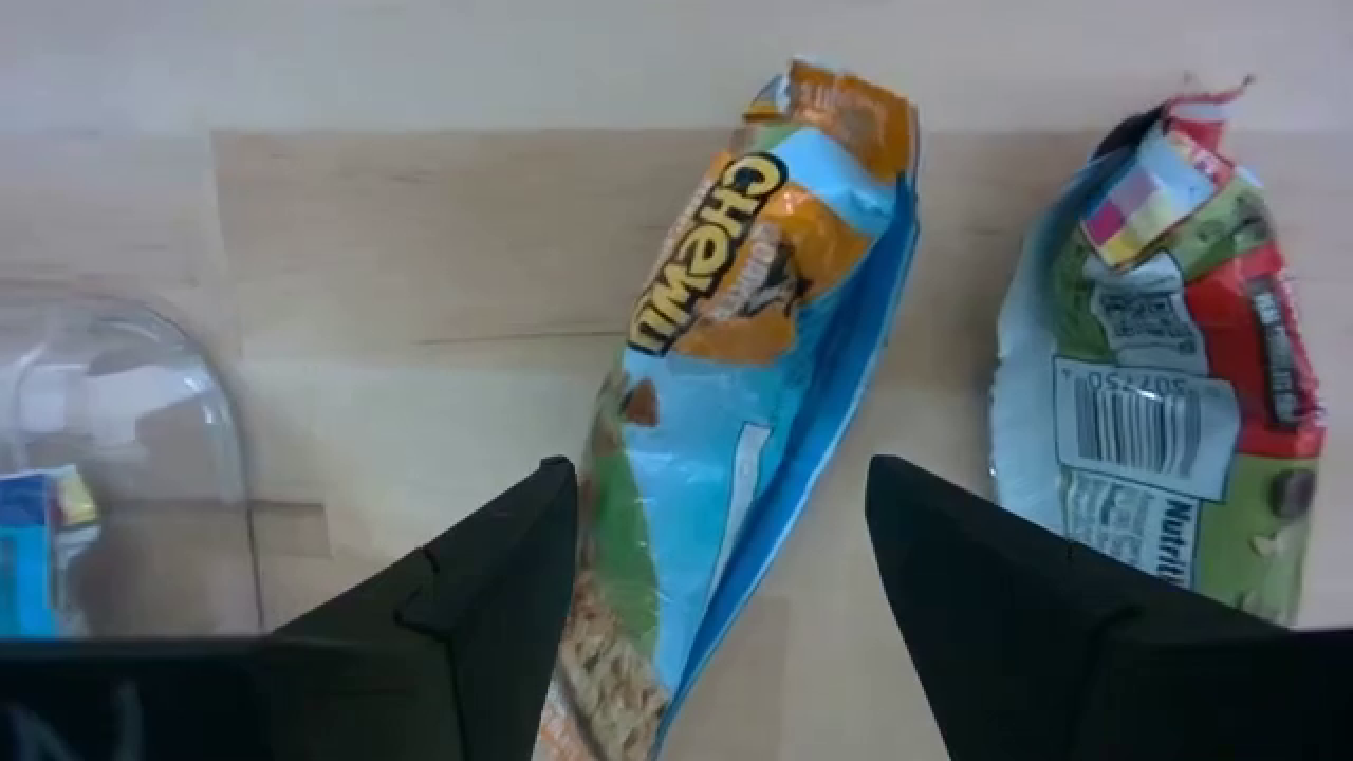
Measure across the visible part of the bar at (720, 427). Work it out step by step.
True span: about 4.1 cm
Edges: (605, 380), (821, 468)
Span in the image = sqrt((821 - 605)^2 + (468 - 380)^2) = 233 px
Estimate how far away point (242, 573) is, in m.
0.153
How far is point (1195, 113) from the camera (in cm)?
8.7
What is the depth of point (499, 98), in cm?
11.9
